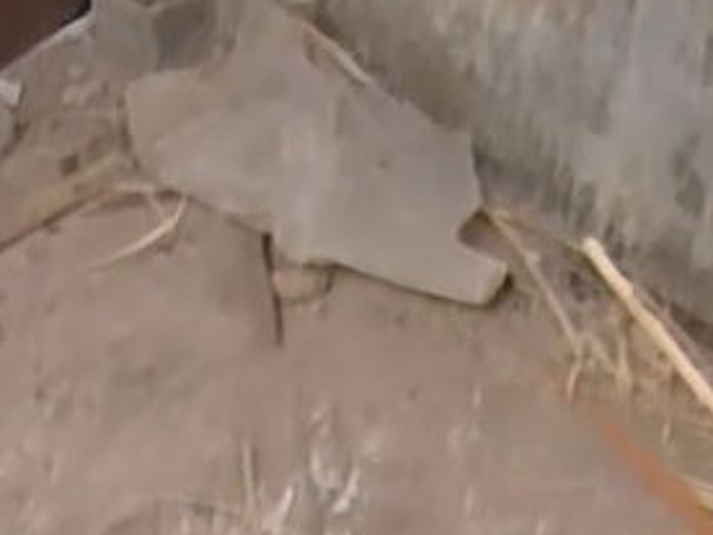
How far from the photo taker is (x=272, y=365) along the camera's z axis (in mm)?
1074

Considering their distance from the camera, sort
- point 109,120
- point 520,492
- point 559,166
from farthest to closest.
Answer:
point 109,120 > point 559,166 > point 520,492

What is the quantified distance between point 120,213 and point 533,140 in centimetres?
30.5

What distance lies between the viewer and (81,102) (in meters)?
1.273

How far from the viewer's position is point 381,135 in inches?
47.18

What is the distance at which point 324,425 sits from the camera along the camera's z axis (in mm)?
1038

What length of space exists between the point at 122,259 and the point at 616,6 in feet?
1.259

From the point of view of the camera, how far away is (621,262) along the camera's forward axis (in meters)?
1.131

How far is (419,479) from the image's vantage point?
1.004 m

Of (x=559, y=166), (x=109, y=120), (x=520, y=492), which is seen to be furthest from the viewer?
(x=109, y=120)

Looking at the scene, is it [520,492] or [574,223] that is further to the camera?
[574,223]

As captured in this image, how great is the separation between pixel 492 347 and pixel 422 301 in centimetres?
6.3

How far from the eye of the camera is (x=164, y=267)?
113.8 centimetres

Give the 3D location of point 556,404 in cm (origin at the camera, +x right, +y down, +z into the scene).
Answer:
(13.1, 9.0, 105.2)

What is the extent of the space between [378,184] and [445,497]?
0.797ft

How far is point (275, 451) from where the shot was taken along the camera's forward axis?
3.352ft

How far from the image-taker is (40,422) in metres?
1.034

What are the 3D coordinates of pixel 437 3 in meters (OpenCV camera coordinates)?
(0.057, -0.185, 1.141)

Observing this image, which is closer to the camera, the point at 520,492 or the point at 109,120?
the point at 520,492

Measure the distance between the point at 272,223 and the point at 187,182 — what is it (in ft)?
0.274

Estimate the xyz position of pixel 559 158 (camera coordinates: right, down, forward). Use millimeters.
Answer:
(142, -76, 1135)

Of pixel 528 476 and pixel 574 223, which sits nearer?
pixel 528 476

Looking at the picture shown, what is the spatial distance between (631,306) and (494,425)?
0.128 m
